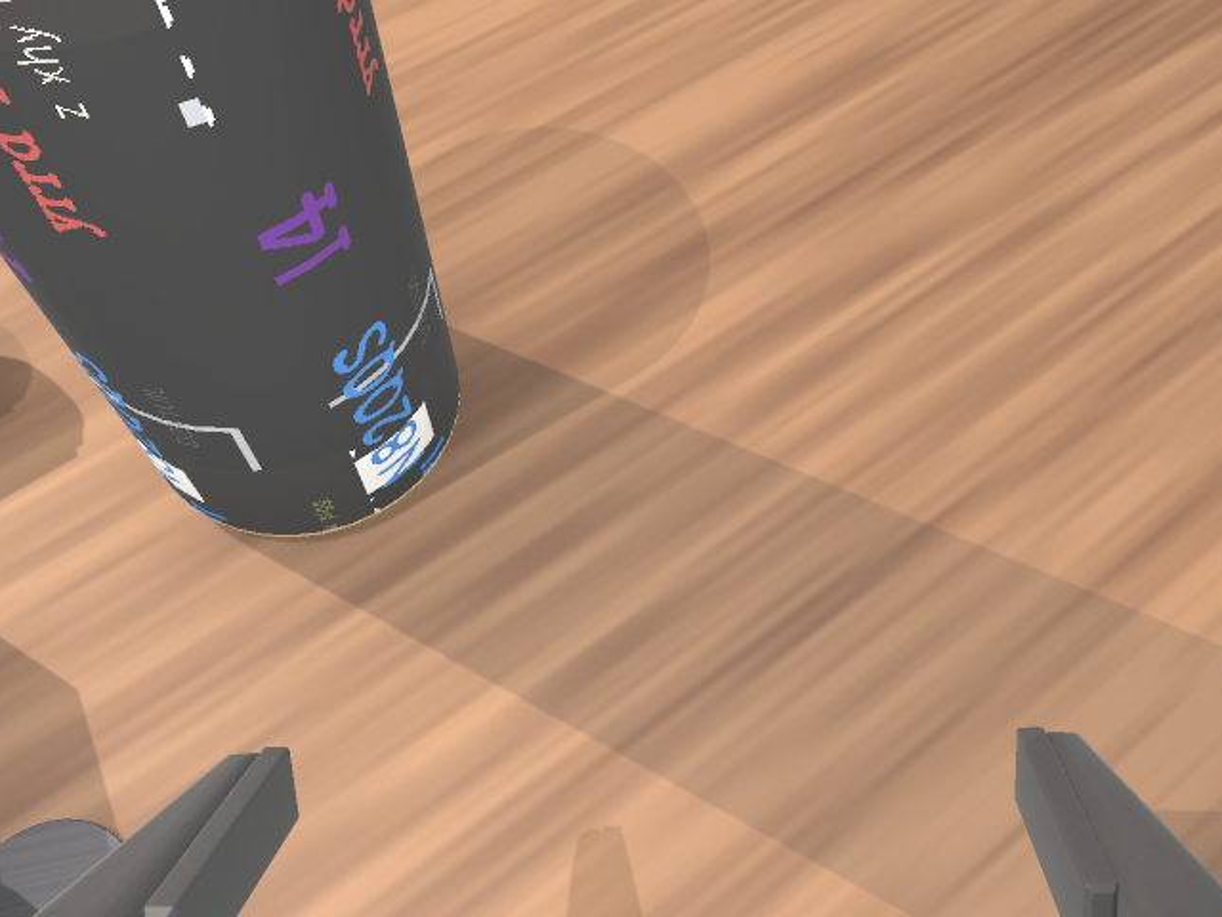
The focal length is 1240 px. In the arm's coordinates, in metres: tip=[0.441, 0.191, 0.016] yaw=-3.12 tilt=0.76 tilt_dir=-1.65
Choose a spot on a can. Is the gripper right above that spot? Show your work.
Can: pixel (214, 237)
Going straight down, the gripper lands at: (645, 910)
Offset right in the image ≈ -0.050 m
Offset up in the image ≈ 0.061 m
Image right, in the arm's axes = (cos(yaw), sin(yaw)) = (cos(-3.12), sin(-3.12)) = (-1.000, -0.022)
Image up, in the arm's axes = (-sin(yaw), cos(yaw)) = (0.022, -1.000)
Move = offset right · image right + offset up · image up = -0.050 · (-1.000, -0.022) + 0.061 · (0.022, -1.000) = (0.051, -0.060) m
Goal = tip + move = (0.441, 0.191) + (0.051, -0.060) = (0.492, 0.131) m
Length of the move = √(0.051² + (-0.060)²) = 0.079 m
Lined up (within 0.02 m)? 0.079 ≥ 0.02, so no
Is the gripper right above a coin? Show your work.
Coin: pixel (35, 868)
Going straight down, the gripper lands at: (645, 910)
Offset right in the image ≈ -0.089 m
Offset up in the image ≈ 0.006 m
Image right, in the arm's axes = (cos(yaw), sin(yaw)) = (cos(-3.12), sin(-3.12)) = (-1.000, -0.022)
Image up, in the arm's axes = (-sin(yaw), cos(yaw)) = (0.022, -1.000)
Move = offset right · image right + offset up · image up = -0.089 · (-1.000, -0.022) + 0.006 · (0.022, -1.000) = (0.089, -0.004) m
Goal = tip + move = (0.441, 0.191) + (0.089, -0.004) = (0.530, 0.187) m
Length of the move = √(0.089² + (-0.004)²) = 0.089 m
Lined up (within 0.02 m)? 0.089 ≥ 0.02, so no
